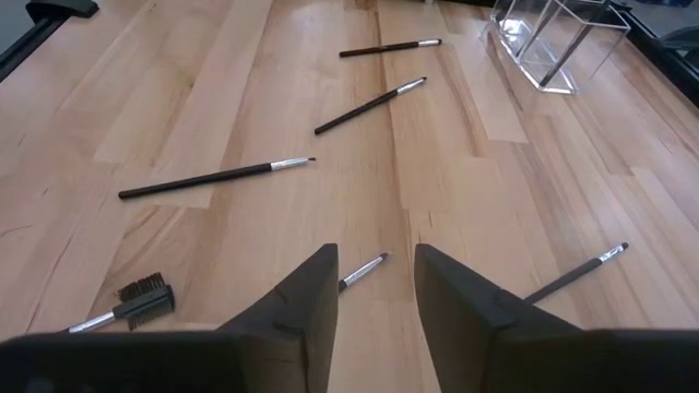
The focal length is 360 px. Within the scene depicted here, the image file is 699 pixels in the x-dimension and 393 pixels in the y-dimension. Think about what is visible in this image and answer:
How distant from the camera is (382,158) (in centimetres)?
30.2

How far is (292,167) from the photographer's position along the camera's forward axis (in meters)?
0.281

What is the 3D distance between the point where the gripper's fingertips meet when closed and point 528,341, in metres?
0.057

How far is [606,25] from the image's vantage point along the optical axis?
1.235ft

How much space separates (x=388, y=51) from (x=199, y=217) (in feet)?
0.958

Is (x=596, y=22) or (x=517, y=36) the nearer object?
(x=596, y=22)

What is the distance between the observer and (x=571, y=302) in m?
0.241

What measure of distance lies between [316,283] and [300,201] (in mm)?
188

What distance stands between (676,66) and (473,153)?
37.5cm

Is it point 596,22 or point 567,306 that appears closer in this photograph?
point 567,306

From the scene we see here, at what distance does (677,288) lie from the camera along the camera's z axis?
0.858 feet

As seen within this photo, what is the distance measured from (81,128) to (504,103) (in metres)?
0.394

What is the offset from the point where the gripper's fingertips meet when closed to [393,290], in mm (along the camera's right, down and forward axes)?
(20, 40, 119)

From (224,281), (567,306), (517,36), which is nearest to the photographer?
(224,281)

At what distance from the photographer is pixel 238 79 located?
1.122 feet

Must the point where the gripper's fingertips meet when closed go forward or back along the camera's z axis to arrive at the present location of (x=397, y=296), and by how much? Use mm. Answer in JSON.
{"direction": "forward", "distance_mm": 117}

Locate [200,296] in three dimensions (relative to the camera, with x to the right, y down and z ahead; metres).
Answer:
(-0.086, 0.057, 0.209)

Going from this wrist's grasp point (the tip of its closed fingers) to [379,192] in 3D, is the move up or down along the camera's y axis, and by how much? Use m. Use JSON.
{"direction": "up", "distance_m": 0.024}

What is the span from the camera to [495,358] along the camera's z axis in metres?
0.062

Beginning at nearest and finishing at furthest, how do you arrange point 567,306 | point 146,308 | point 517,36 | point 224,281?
1. point 146,308
2. point 224,281
3. point 567,306
4. point 517,36

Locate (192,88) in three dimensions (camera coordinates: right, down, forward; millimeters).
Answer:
(-141, -101, 324)

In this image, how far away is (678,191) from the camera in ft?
1.086

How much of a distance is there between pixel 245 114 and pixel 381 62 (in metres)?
0.171

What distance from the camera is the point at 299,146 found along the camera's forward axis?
296 millimetres

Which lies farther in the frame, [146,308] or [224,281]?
[224,281]

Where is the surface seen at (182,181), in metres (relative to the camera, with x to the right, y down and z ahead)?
(-0.117, -0.013, 0.254)

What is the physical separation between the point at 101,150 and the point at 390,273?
0.233 meters
